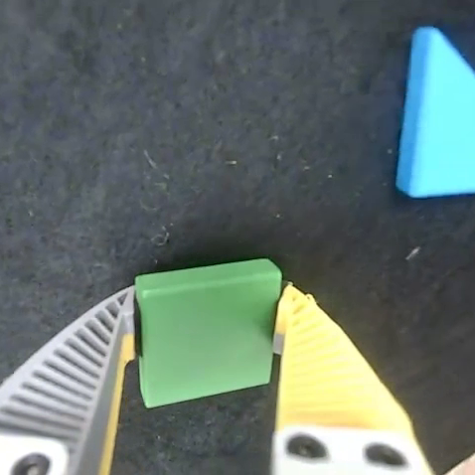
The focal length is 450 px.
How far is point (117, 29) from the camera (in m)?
0.09
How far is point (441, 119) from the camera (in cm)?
9.4
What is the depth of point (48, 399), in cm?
8.6
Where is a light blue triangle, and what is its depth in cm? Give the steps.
Position in the image: (452, 119)
Edge pixels: (451, 43), (451, 195)
Size in the image = 195 − 43 = 152 px
Physical size ≈ 3.2 cm
Depth = focal length × physical size ÷ size in the image = 450 × 3.2 ÷ 152 = 9.5 cm
